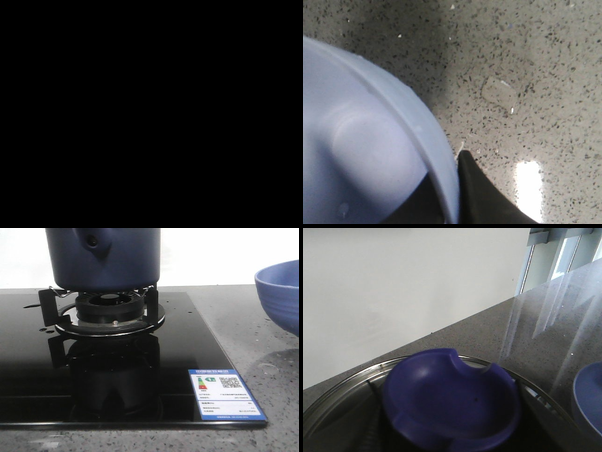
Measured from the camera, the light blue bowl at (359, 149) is 5.4in away.
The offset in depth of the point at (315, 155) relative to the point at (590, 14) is -0.8in.
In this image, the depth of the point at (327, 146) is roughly 5.4in.
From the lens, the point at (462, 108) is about 6.8in away.
